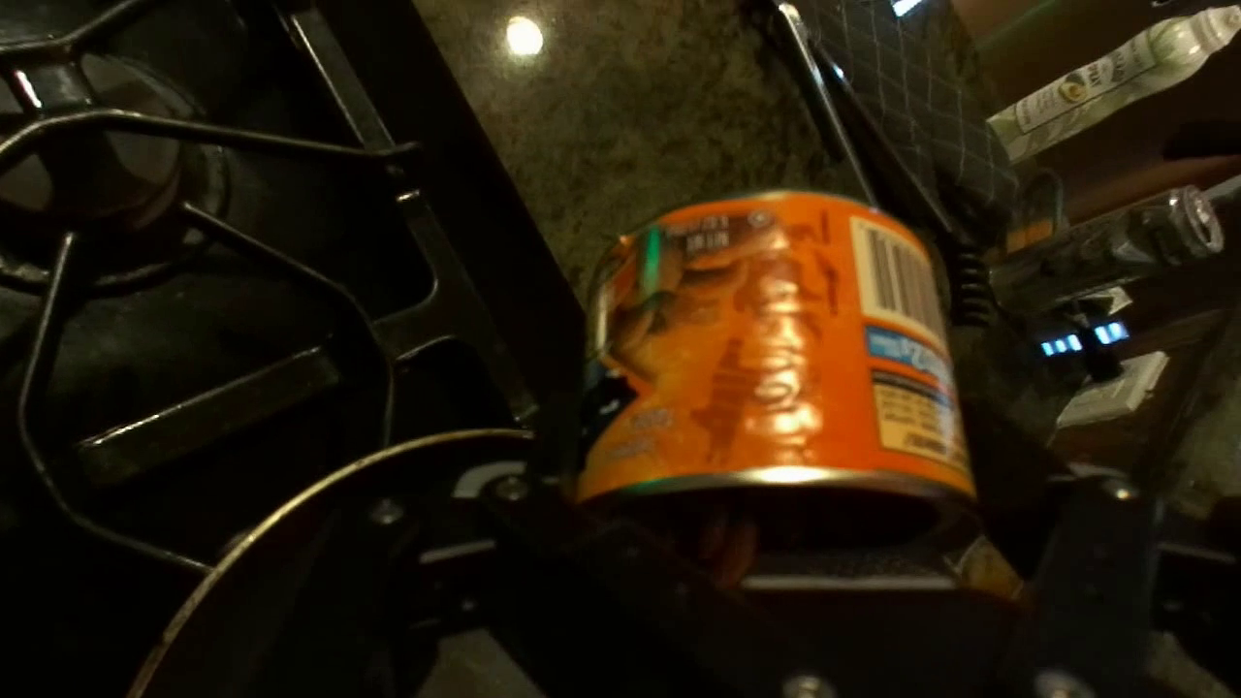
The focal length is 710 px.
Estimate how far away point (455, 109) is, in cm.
37.3
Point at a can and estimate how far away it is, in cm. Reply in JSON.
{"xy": [769, 369], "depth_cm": 12.5}
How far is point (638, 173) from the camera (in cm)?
43.8
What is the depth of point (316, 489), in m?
0.196
